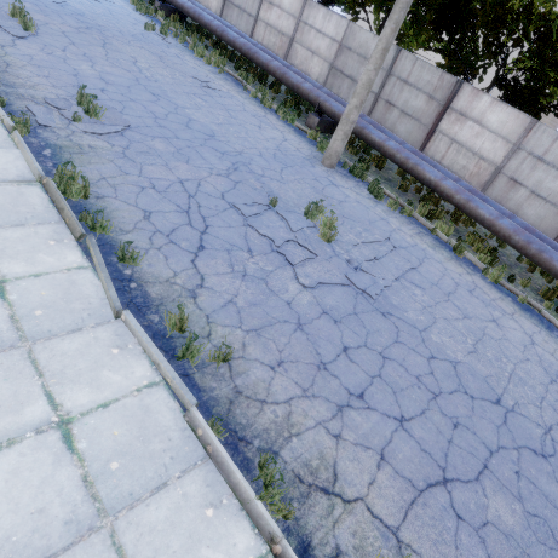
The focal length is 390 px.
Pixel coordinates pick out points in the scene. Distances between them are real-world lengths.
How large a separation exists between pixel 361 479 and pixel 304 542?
0.97 metres

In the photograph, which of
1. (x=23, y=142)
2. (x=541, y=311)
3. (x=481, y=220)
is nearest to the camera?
(x=23, y=142)

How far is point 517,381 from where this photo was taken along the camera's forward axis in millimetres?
6861

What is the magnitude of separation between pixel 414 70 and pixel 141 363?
1443 centimetres

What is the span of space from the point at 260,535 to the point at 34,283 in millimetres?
3779

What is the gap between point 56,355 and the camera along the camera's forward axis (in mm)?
4381

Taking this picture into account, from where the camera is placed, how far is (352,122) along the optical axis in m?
11.0

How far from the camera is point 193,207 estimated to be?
7421 millimetres

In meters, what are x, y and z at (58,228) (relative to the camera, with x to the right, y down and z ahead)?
(-3.07, -0.74, 5.80)

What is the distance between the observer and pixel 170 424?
422 centimetres

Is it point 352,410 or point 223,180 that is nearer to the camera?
point 352,410

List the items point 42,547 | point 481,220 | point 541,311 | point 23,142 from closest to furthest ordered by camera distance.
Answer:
point 42,547
point 23,142
point 541,311
point 481,220

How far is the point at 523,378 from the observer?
276 inches

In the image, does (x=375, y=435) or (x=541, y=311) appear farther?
(x=541, y=311)

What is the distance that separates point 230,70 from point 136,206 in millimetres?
11833

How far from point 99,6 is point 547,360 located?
67.3 ft

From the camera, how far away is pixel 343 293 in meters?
7.03

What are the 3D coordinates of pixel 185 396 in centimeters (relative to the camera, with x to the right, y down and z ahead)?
(-97, 124, 435)

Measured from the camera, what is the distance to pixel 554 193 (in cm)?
1153

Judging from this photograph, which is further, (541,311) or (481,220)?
(481,220)

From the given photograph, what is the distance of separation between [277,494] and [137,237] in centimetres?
423

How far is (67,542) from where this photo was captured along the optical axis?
3282 millimetres

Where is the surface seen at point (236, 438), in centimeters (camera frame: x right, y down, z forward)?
(-43, 170, 433)
